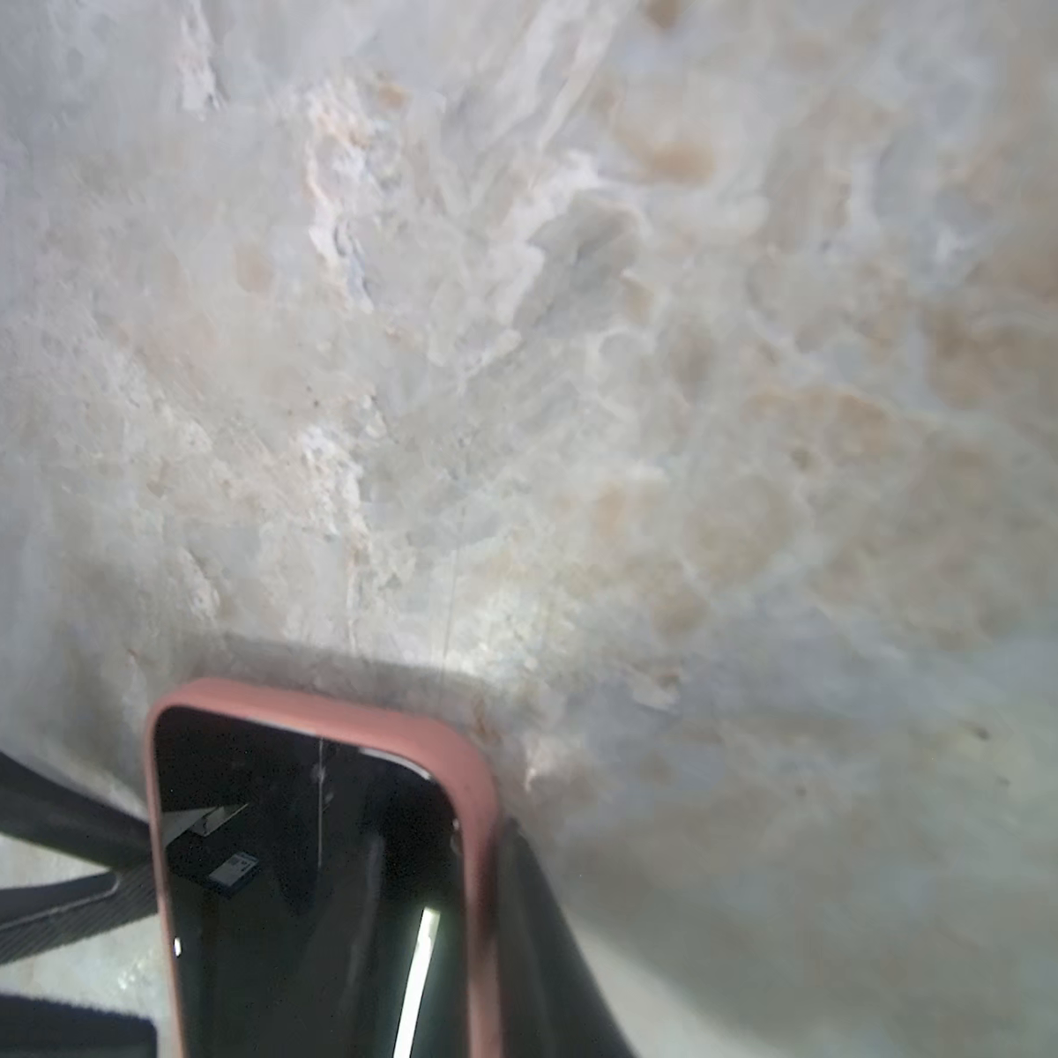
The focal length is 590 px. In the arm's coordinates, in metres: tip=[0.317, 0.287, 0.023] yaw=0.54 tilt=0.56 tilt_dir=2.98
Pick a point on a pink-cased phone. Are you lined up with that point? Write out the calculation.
Pink-cased phone: pixel (406, 736)
Going straight down, the gripper lands at: (433, 869)
Offset right in the image ≈ -0.004 m
Offset up in the image ≈ 0.020 m
Image right, in the arm's axes = (cos(yaw), sin(yaw)) = (cos(0.54), sin(0.54)) = (0.858, 0.514)
Image up, in the arm's axes = (-sin(yaw), cos(yaw)) = (-0.514, 0.858)
Move = offset right · image right + offset up · image up = -0.004 · (0.858, 0.514) + 0.020 · (-0.514, 0.858) = (-0.014, 0.015) m
Target = tip + move = (0.317, 0.287) + (-0.014, 0.015) = (0.303, 0.302) m
Length of the move = √((-0.014)² + 0.015²) = 0.021 m
Lined up (within 0.02 m)? 0.021 ≥ 0.02, so no
